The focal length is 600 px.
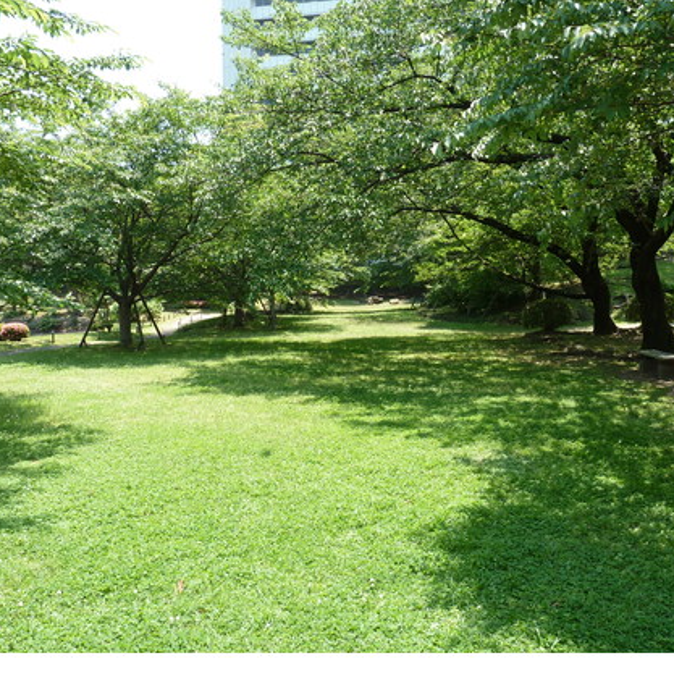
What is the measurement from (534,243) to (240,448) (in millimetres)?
9932

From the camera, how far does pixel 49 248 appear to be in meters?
14.2

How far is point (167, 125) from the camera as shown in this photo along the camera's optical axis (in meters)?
15.4

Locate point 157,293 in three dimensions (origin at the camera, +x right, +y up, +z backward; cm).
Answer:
(-509, 127, -1742)

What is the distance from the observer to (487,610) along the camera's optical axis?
3.40 metres

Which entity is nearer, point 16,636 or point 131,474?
point 16,636

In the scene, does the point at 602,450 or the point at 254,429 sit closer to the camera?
the point at 602,450

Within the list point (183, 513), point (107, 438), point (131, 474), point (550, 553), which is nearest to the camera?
point (550, 553)

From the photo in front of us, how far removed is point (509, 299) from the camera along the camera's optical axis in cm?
2368

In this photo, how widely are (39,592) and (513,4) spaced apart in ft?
16.2

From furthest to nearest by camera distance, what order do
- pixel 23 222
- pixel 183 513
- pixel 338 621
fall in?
1. pixel 23 222
2. pixel 183 513
3. pixel 338 621

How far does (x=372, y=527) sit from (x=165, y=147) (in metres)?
13.0

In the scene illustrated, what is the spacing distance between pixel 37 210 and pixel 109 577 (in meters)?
11.0

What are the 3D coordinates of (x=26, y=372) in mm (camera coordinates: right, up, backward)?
(-6210, -683, -12570)

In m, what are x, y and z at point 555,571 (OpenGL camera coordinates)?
(1.37, -1.46, -3.82)

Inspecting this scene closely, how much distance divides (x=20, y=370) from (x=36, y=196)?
15.2 feet

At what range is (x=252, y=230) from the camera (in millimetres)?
13717

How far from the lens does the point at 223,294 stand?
19208 mm

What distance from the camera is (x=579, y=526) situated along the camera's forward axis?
4462 mm

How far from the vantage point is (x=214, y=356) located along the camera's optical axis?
14.6 meters

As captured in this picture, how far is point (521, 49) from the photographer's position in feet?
14.4

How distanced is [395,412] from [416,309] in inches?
930

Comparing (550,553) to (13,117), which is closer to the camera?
(550,553)
